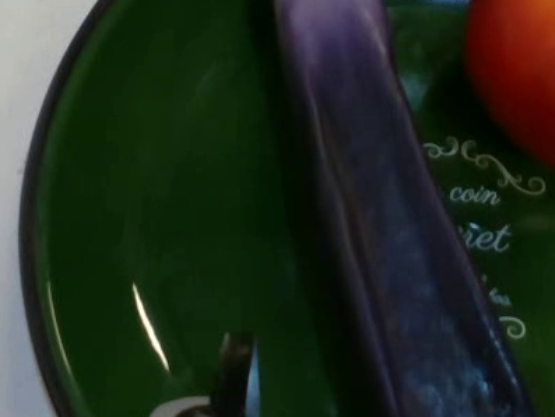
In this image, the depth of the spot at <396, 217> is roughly 21 cm.
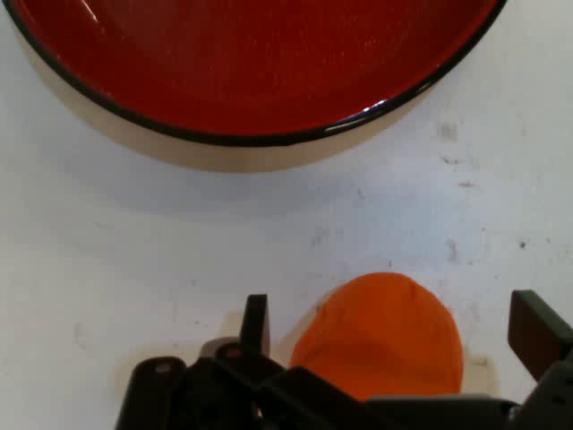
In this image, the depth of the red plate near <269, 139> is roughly 23 cm.
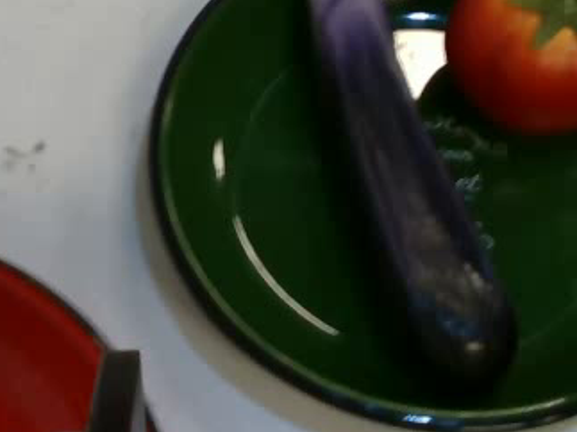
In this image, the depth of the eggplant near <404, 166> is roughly 42 cm.
